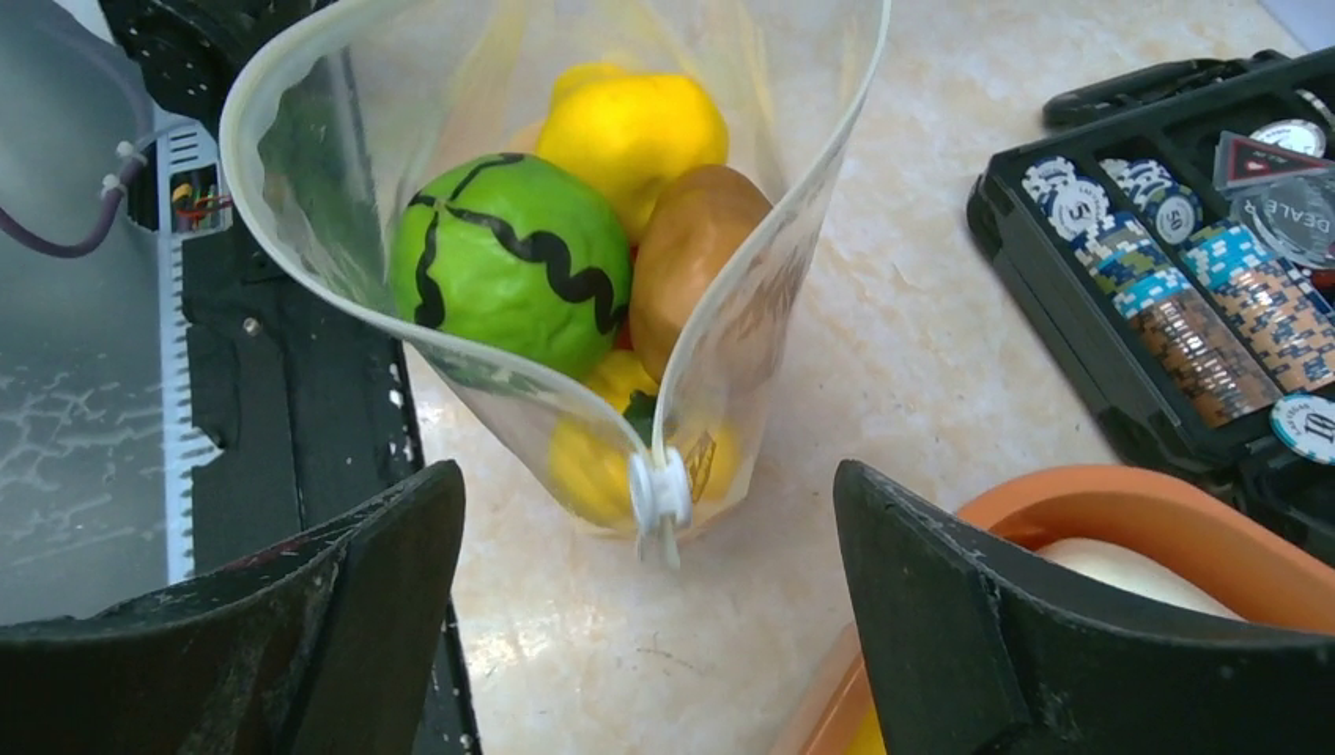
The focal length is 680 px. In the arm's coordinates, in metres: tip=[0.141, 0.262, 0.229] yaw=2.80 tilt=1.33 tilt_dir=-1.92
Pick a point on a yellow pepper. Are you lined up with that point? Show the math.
Yellow pepper: at (632, 129)
Spot straight below the gripper: (649, 476)
Gap right in the picture ≈ -0.007 m
Gap up in the picture ≈ 0.141 m
Picture right, in the arm's axes = (cos(yaw), sin(yaw)) = (cos(2.80), sin(2.80)) = (-0.942, 0.335)
Picture up, in the arm's axes = (-sin(yaw), cos(yaw)) = (-0.335, -0.942)
Move = gap right × picture right + gap up × picture up = -0.007 × (-0.942, 0.335) + 0.141 × (-0.335, -0.942) = (-0.041, -0.135) m
Target = tip + move = (0.141, 0.262) + (-0.041, -0.135) = (0.100, 0.127) m
Length of the move = √((-0.041)² + (-0.135)²) = 0.141 m
Lined up (within 0.02 m)? 0.141 ≥ 0.02, so no
